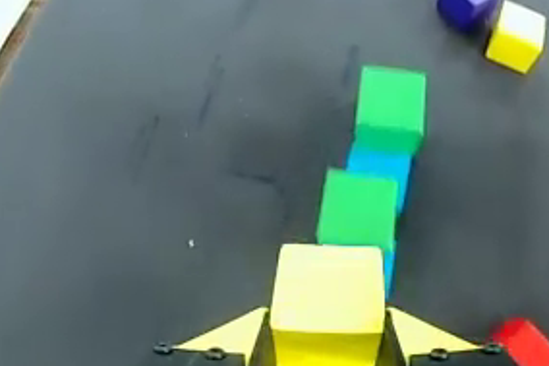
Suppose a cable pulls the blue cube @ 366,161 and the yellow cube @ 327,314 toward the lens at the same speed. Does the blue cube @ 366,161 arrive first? no
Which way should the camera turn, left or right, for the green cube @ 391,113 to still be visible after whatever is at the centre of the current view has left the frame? right
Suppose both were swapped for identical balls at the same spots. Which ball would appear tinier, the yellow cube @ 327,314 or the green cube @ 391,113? the green cube
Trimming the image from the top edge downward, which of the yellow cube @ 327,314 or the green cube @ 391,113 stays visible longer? the yellow cube
